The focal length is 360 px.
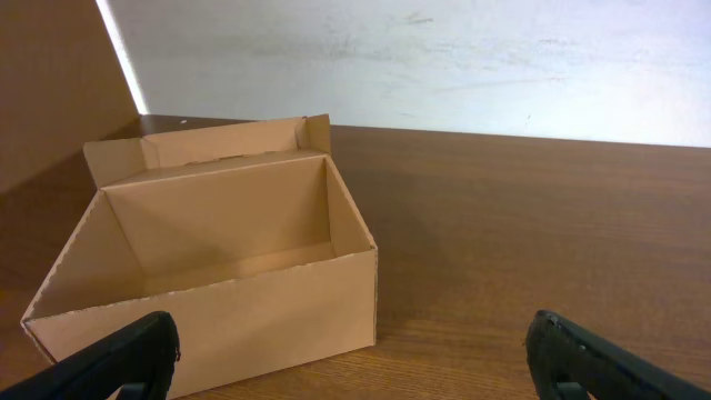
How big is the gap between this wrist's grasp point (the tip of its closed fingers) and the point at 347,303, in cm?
14.3

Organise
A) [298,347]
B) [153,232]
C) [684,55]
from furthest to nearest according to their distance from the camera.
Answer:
[684,55]
[153,232]
[298,347]

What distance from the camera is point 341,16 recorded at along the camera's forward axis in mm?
543

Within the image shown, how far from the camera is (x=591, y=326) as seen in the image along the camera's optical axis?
28.9 cm

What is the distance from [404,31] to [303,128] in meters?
0.239

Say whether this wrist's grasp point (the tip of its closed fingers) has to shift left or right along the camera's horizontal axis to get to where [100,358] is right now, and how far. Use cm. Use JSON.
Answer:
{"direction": "left", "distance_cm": 4.8}

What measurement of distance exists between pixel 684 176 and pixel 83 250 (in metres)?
0.671

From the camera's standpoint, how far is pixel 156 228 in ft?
1.026

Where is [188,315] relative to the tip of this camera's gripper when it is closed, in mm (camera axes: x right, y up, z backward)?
(-95, -31, -108)

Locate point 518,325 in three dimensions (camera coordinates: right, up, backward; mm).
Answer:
(131, -101, -291)

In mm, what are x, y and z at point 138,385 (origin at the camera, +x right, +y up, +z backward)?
(-50, -42, -81)

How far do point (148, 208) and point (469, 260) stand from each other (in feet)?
0.966

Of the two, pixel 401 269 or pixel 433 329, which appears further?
pixel 401 269

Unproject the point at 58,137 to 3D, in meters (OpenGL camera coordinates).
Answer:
(-0.451, 0.096, -0.538)

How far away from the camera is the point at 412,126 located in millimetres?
615

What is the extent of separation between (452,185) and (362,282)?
280 millimetres

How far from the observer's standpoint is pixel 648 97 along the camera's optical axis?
524 millimetres

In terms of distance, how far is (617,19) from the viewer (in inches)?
18.95

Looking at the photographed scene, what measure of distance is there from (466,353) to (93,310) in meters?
0.242

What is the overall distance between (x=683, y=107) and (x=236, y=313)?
2.175ft

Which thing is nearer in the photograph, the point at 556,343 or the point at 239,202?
the point at 556,343

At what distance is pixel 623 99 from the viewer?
0.532m

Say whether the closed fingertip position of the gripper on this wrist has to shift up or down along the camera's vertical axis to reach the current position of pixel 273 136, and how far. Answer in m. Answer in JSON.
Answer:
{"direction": "up", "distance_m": 0.111}

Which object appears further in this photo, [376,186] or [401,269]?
[376,186]

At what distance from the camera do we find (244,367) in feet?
0.807

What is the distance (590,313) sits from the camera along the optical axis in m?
0.299

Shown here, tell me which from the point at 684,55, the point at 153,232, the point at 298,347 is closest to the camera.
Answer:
the point at 298,347
